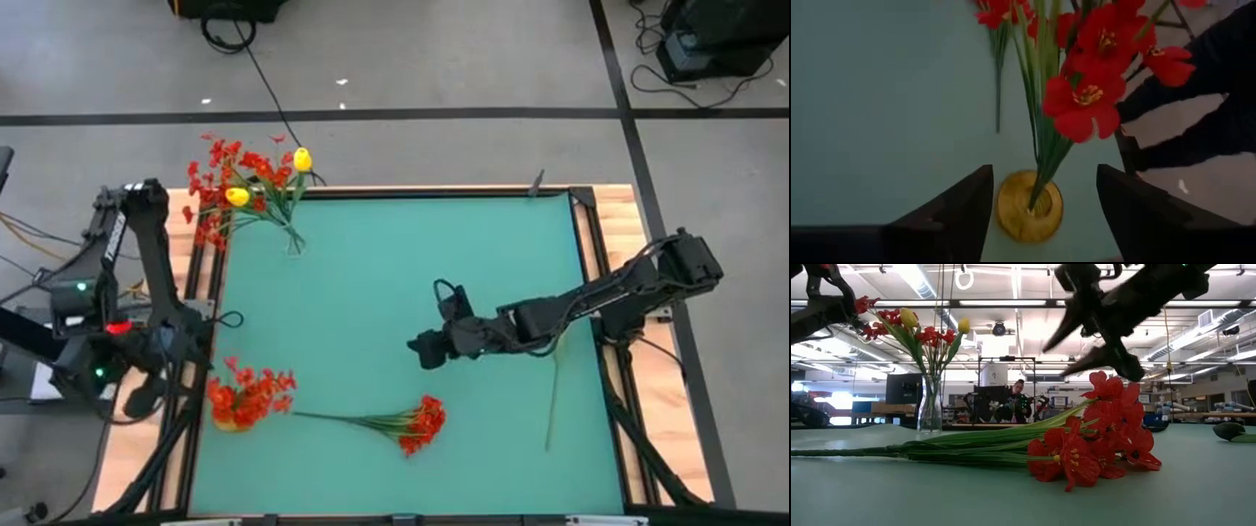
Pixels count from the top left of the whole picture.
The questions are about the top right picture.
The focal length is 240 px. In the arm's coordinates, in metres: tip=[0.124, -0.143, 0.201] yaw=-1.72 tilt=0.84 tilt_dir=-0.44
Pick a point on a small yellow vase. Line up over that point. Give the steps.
Small yellow vase: at (1029, 206)
Going straight down, the gripper lands at: (994, 210)
Offset right in the image ≈ 0.029 m
Offset up in the image ≈ 0.002 m
Image right, in the arm's axes = (cos(yaw), sin(yaw)) = (cos(-1.72), sin(-1.72)) = (-0.149, -0.989)
Image up, in the arm's axes = (-sin(yaw), cos(yaw)) = (0.989, -0.149)
Move = offset right × image right + offset up × image up = 0.029 × (-0.149, -0.989) + 0.002 × (0.989, -0.149) = (-0.002, -0.029) m
Target = tip + move = (0.124, -0.143) + (-0.002, -0.029) = (0.122, -0.172) m
Length of the move = √((-0.002)² + (-0.029)²) = 0.029 m
Already lined up (within 0.02 m)? 0.029 ≥ 0.02, so no
